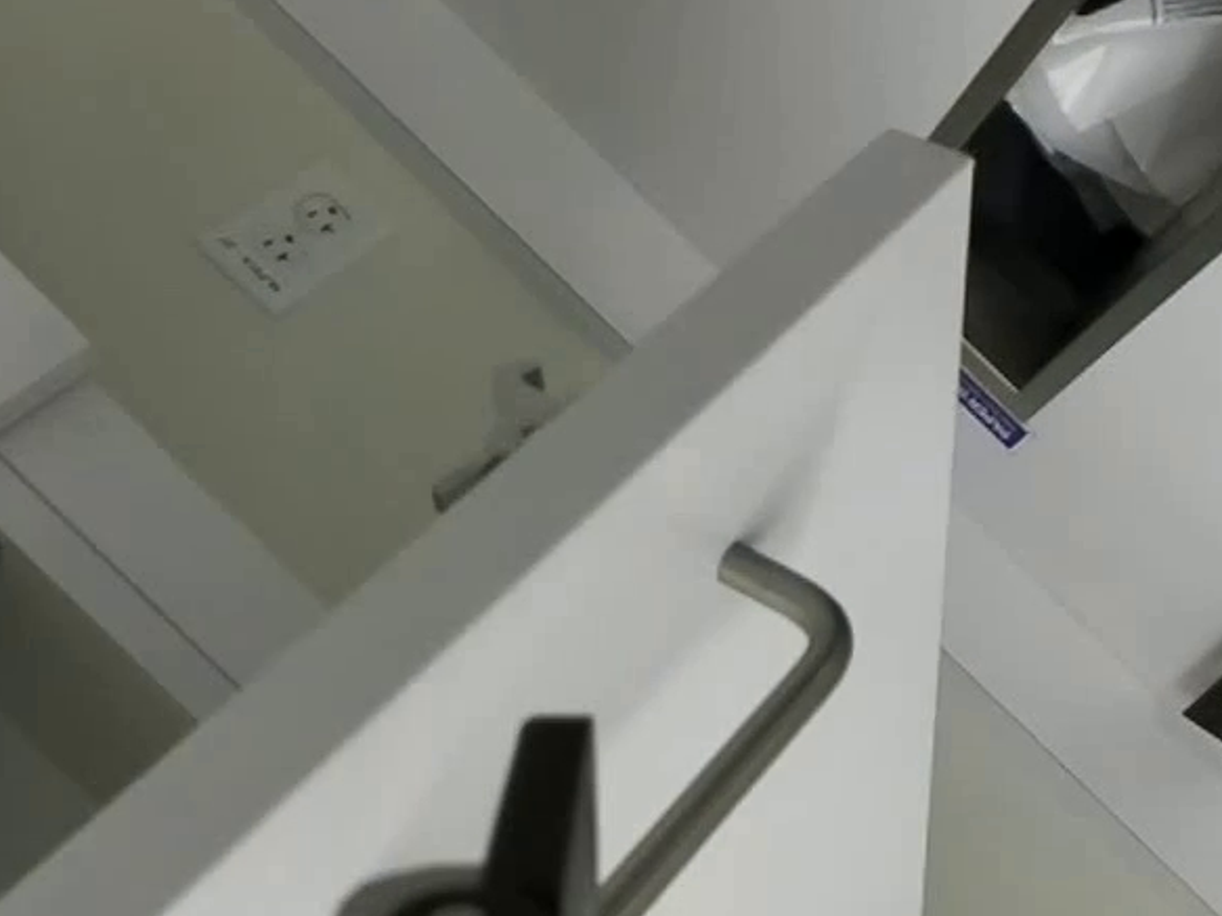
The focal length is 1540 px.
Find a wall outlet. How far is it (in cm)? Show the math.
Pixel: (304, 229)
Endpoints: (233, 280), (357, 193)
Span in the image = sqrt((357 - 233)^2 + (280 - 193)^2) = 151 px
Physical span ≈ 10.7 cm
Distance = focal length * physical span / span in the image = 1540 * 10.7 / 151 = 109.1 cm
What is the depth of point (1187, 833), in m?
1.090
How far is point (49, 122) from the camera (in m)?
1.017
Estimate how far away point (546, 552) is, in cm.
20.7
